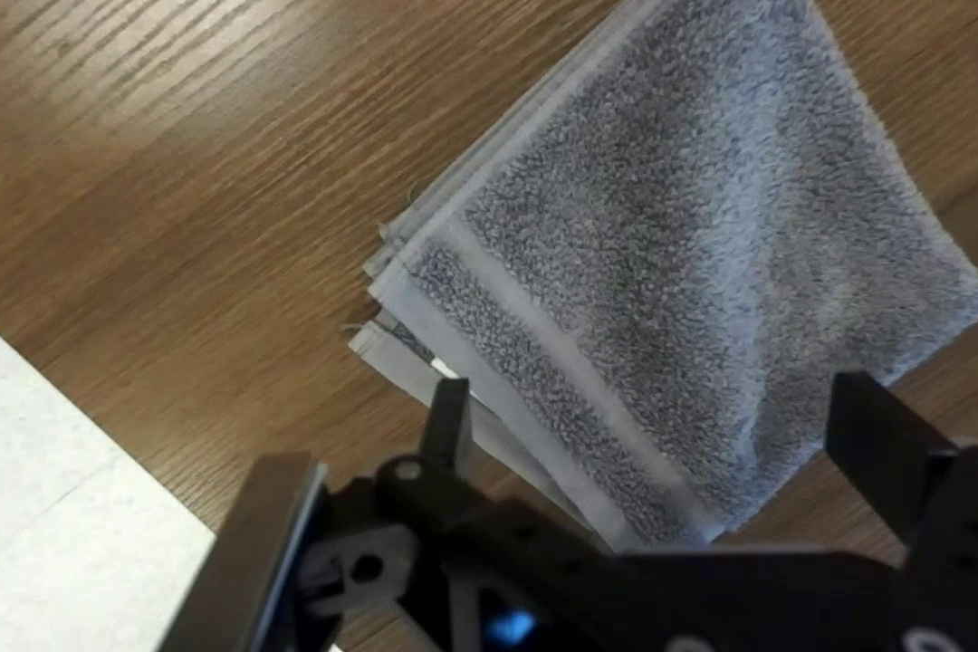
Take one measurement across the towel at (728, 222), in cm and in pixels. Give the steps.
Real size ≈ 16.5 cm
Edge pixels: (498, 422), (867, 103)
Size in pixels = sqrt((867 - 498)^2 + (422 - 103)^2) = 488 px
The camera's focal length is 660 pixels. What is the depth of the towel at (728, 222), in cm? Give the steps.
Distance = focal length * real size / size in pixels = 660 * 16.5 / 488 = 22.3 cm
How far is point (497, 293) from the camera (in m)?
0.228
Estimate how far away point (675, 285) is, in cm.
23.1
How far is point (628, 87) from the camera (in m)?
0.210
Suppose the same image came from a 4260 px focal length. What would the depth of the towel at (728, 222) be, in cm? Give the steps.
Distance = focal length * real size / size in pixels = 4260 * 16.5 / 488 = 144.0 cm
